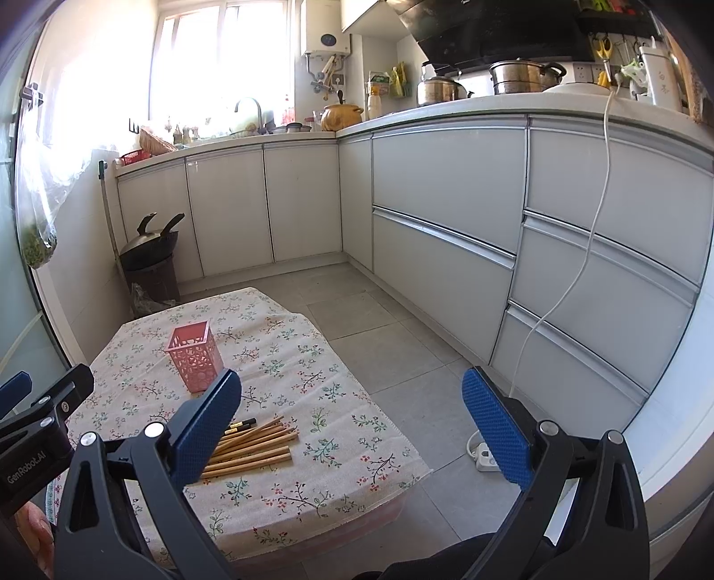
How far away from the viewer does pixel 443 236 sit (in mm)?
771

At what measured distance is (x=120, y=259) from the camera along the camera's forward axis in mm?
827

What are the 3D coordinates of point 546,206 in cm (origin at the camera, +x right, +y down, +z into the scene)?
(39.4, -18.0, 43.6)

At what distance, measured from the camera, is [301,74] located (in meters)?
1.453

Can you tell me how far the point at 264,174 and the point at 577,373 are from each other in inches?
57.43

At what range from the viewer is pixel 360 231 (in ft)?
4.301

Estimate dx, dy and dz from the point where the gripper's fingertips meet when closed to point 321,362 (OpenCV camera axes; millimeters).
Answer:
(-58, 85, 358)

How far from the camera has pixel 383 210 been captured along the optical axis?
3.498ft

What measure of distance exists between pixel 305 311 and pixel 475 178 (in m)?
0.856

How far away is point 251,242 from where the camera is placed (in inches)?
53.97

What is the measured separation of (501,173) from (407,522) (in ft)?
2.568

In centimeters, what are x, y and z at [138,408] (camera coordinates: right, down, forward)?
(-38.8, 20.5, 35.2)

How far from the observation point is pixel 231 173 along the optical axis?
1.175 metres

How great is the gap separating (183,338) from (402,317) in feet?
2.782

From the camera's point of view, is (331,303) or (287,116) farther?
(287,116)

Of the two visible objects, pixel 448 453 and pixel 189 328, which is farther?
pixel 448 453

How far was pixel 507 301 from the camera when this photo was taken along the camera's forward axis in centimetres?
59.9

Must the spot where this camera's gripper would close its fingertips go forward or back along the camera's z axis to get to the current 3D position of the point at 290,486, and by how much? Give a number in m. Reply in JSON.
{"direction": "forward", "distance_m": 0.144}

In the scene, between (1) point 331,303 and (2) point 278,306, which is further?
(1) point 331,303

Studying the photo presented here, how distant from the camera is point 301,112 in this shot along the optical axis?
5.270 feet

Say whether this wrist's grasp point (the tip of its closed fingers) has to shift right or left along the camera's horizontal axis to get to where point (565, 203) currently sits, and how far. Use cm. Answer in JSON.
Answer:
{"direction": "right", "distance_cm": 40.8}

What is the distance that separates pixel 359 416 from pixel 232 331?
0.349 metres

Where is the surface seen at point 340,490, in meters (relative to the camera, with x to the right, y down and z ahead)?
(-0.014, 0.233, 0.269)

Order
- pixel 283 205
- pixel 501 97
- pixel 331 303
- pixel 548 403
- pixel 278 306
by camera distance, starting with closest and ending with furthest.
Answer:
pixel 501 97
pixel 548 403
pixel 278 306
pixel 331 303
pixel 283 205

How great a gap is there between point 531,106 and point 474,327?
1.954 ft

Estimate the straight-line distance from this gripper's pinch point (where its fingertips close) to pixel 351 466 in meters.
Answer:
0.250

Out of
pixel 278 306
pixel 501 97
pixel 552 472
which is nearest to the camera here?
pixel 552 472
